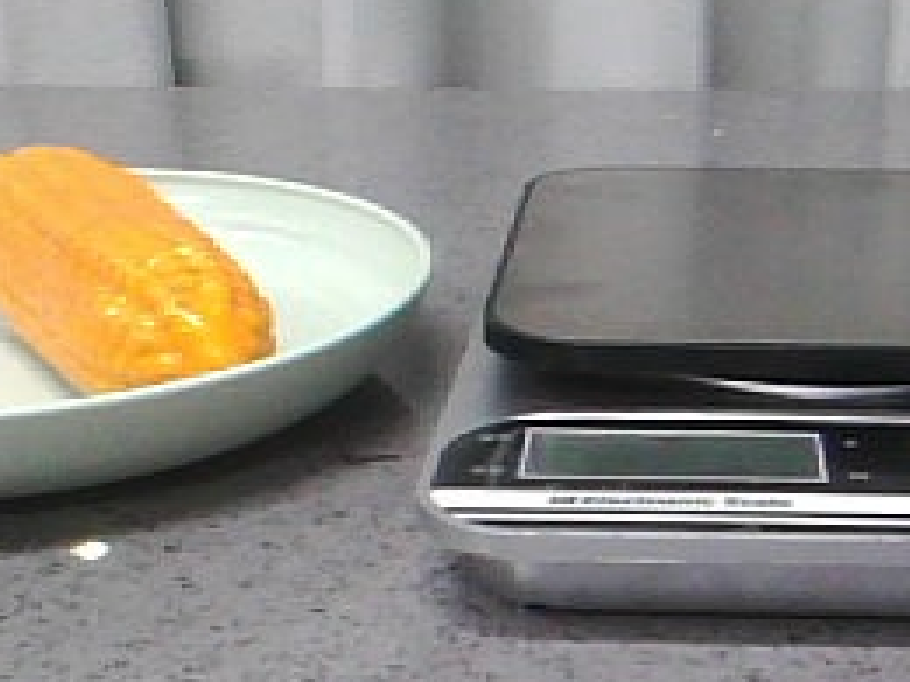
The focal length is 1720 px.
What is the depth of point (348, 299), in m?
0.445
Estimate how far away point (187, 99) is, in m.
0.799
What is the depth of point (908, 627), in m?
0.290
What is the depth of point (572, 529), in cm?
29.3
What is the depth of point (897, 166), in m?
0.773
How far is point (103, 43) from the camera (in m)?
0.757
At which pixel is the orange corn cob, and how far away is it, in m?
(106, 278), 0.351 m
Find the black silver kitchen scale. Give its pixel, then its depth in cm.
(806, 386), 32.4 cm
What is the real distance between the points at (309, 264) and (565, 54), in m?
0.356
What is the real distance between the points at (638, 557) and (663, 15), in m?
0.526
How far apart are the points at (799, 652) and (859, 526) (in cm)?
2.4
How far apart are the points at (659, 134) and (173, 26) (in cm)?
22.8
